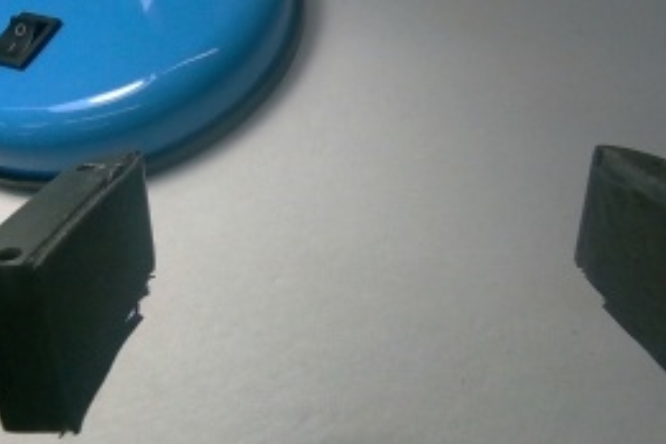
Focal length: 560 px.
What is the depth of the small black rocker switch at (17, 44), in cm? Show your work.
True size ≈ 2.0 cm
Endpoints: (0, 65), (41, 16)
Apparent size = √((41 - 0)² + (65 - 16)²) = 64 px
Depth = focal length · true size / apparent size = 560 · 2.0 / 64 = 17.5 cm
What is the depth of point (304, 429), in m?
0.127
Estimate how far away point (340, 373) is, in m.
0.133
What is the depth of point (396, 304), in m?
0.141
